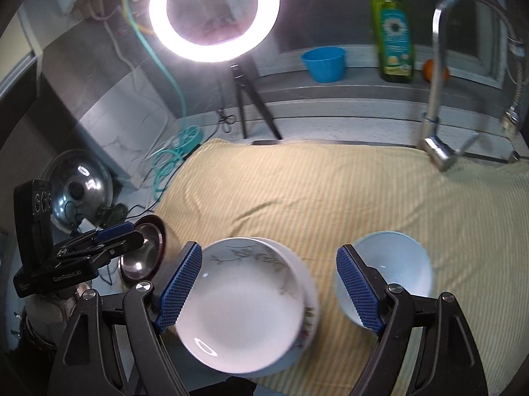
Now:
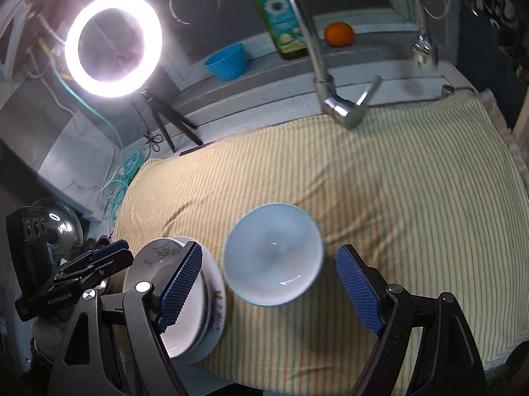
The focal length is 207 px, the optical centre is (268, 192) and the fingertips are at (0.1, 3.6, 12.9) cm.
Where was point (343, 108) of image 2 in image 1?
[443, 151]
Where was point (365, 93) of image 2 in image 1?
[463, 144]
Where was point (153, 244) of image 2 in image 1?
[232, 242]
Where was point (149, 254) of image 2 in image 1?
[222, 252]
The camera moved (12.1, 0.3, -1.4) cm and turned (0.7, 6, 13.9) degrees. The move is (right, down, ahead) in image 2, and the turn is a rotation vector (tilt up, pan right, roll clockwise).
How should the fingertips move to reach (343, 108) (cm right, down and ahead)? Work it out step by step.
Same point in image 1: (443, 151)
Lens distortion: too large to triangulate
Depth by eye ≈ 28.3 cm
Right of the camera ≈ 11.4 cm
Down from the camera ≈ -12.9 cm
Offset = (right, down, depth) − fingertips = (11.4, -12.9, 28.3) − (0.1, 3.6, 12.9) = (11.3, -16.5, 15.4) cm
Would the fingertips close on that exact spot? no
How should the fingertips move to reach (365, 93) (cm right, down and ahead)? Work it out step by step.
Same point in image 1: (463, 144)
Lens distortion: too large to triangulate
Depth by eye ≈ 26.1 cm
Right of the camera ≈ 14.5 cm
Down from the camera ≈ -14.9 cm
Offset = (right, down, depth) − fingertips = (14.5, -14.9, 26.1) − (0.1, 3.6, 12.9) = (14.4, -18.5, 13.2) cm
Would the fingertips close on that exact spot? no
